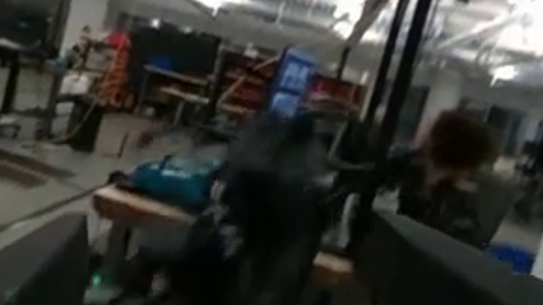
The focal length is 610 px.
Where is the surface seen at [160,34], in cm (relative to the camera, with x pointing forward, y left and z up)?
(543.6, 102.8, 108.1)

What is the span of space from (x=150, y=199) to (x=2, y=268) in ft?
6.104

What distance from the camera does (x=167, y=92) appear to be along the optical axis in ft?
17.766

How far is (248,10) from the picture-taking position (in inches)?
216.58

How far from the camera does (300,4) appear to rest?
5469 mm

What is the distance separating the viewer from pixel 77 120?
546.8cm

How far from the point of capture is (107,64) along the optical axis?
214.13 inches

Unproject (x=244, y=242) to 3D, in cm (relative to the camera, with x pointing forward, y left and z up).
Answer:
(41.2, 2.0, -6.0)

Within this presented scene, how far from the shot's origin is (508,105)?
525.9cm

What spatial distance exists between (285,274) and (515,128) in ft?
17.152

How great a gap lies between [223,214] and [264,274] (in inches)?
1.90

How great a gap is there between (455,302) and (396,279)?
1.7 cm

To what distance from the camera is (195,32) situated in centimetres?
546.8

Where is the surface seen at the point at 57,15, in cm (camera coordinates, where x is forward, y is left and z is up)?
(536.3, 198.5, 126.8)

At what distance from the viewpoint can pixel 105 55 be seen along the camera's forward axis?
17.881ft

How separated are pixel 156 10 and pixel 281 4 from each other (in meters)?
1.160

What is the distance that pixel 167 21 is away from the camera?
554.9 centimetres
